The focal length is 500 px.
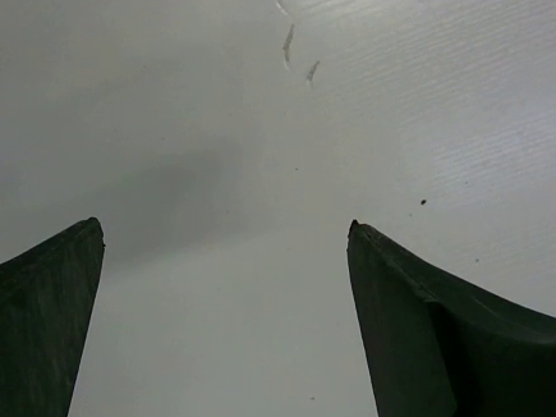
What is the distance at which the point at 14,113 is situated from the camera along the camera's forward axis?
8.69 inches

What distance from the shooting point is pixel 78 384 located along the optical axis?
29.4cm

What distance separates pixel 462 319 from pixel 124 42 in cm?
18.6

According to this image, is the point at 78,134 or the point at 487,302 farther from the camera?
the point at 78,134

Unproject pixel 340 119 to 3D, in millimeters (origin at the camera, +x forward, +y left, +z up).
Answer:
(237, -29, 42)

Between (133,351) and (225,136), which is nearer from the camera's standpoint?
(225,136)

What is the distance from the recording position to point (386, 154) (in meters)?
0.25

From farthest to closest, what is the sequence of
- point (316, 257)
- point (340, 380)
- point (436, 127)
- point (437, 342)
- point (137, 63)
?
point (340, 380) → point (316, 257) → point (436, 127) → point (137, 63) → point (437, 342)

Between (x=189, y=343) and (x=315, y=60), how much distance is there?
170 mm

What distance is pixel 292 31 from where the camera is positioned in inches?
8.55

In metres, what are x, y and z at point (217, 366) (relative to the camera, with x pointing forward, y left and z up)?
(0.297, 0.035, -0.091)

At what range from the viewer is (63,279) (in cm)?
11.5

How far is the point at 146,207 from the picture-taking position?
248mm

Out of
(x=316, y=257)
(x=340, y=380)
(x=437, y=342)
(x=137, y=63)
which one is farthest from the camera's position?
(x=340, y=380)

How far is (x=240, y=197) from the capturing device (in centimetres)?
25.0

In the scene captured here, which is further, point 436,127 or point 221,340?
point 221,340

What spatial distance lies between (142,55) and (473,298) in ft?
0.58

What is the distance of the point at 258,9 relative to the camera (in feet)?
0.69

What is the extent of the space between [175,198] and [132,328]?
3.30 inches

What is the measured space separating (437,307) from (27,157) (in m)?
0.21

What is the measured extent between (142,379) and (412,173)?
19.3 cm

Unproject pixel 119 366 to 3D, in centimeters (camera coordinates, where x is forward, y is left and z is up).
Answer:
(29.1, 9.2, -9.1)

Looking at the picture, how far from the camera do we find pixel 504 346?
65 millimetres
